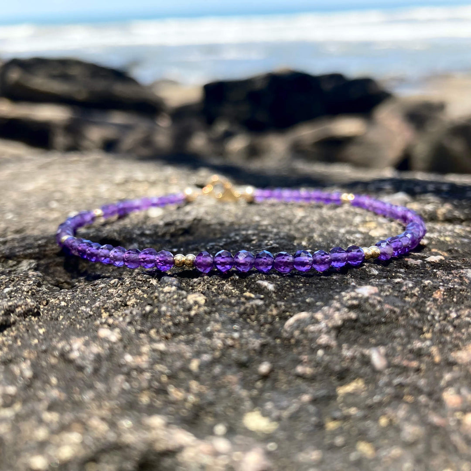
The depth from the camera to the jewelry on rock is 108mm.
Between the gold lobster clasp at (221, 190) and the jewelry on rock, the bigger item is the jewelry on rock.
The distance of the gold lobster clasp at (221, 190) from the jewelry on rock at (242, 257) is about 36mm.
